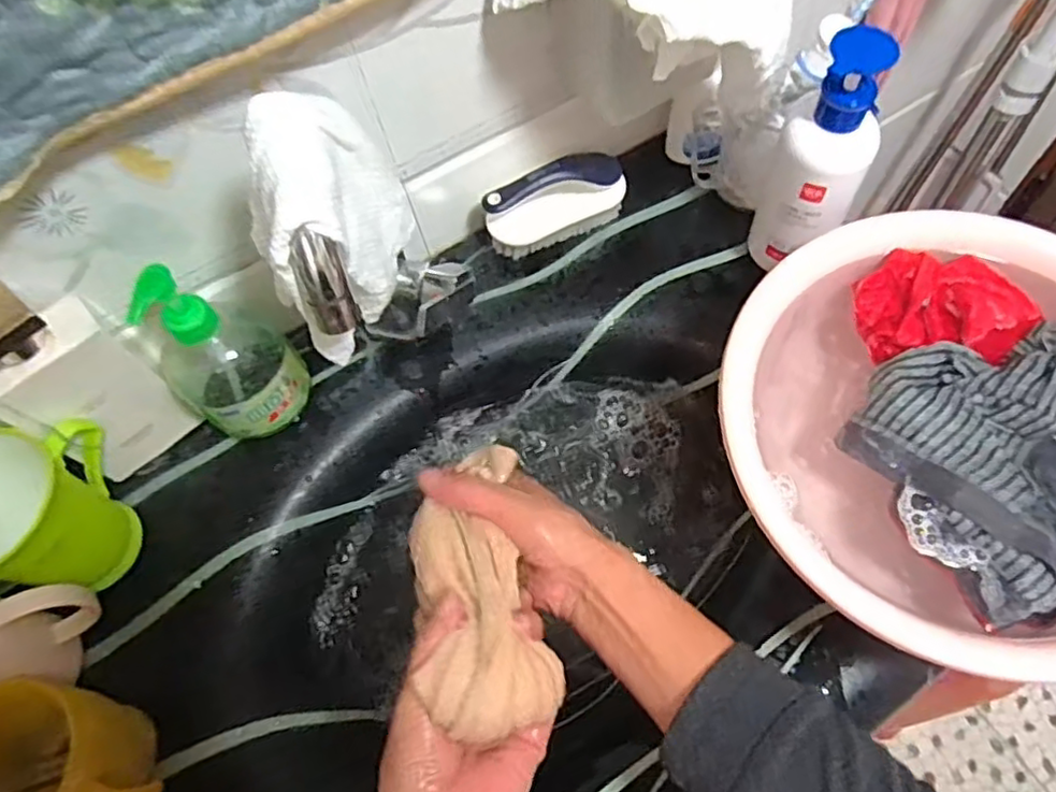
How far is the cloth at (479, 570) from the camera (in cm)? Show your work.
Opposite edges: (458, 465), (513, 735)
Real size ≈ 16.5 cm
Size in the image = √((513 − 458)² + (735 − 465)²) = 276 px
Focal length ≈ 690 px
Depth = focal length × real size ÷ size in the image = 690 × 16.5 ÷ 276 = 41.2 cm
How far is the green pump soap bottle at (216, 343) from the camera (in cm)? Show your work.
Opposite edges: (127, 307), (303, 411)
Real size ≈ 14.8 cm
Size in the image = √((303 − 127)² + (411 − 307)²) = 204 px
Depth = focal length × real size ÷ size in the image = 690 × 14.8 ÷ 204 = 50.1 cm
